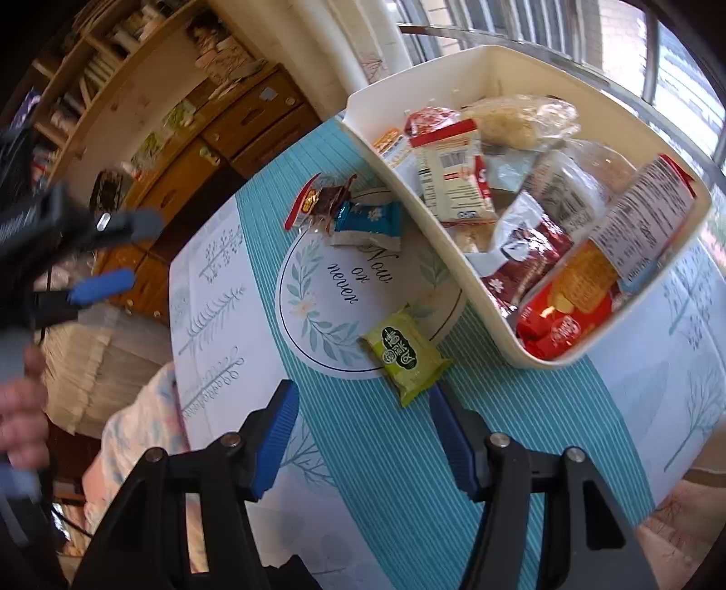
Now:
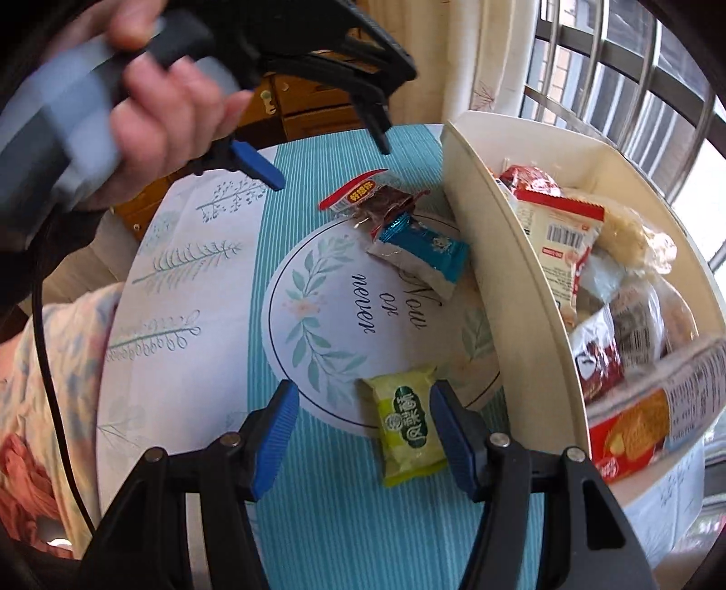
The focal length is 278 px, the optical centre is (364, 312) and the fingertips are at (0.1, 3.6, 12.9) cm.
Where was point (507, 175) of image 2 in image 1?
[408, 127]
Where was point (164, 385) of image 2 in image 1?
[235, 411]
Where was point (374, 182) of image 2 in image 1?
[314, 189]
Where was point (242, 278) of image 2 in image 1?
[255, 309]
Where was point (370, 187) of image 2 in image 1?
[314, 194]
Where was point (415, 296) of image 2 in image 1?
[377, 259]
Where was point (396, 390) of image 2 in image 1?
[382, 333]
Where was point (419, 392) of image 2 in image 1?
[398, 327]
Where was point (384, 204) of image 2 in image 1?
[326, 204]
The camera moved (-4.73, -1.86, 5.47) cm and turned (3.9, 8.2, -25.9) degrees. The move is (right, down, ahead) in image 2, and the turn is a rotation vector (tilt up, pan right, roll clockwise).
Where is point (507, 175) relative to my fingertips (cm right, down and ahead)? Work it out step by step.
Same point in image 1: (408, 127)
Lens distortion: too large to triangulate
Depth ≈ 21.8 cm
Right of the camera ≈ 13.9 cm
Down from the camera ≈ -13.2 cm
Offset = (right, down, depth) - fingertips = (13.9, -13.2, 21.8) - (0.1, 3.6, 12.9) = (13.8, -16.8, 8.9) cm
Between the fingers? no
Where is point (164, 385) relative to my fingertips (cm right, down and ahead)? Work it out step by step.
Same point in image 1: (235, 411)
Lens distortion: too large to triangulate
Depth ≈ 19.0 cm
Right of the camera ≈ -17.4 cm
Down from the camera ≈ 6.3 cm
Offset = (right, down, depth) - fingertips = (-17.4, 6.3, 19.0) - (0.1, 3.6, 12.9) = (-17.5, 2.7, 6.1) cm
Between the fingers? no
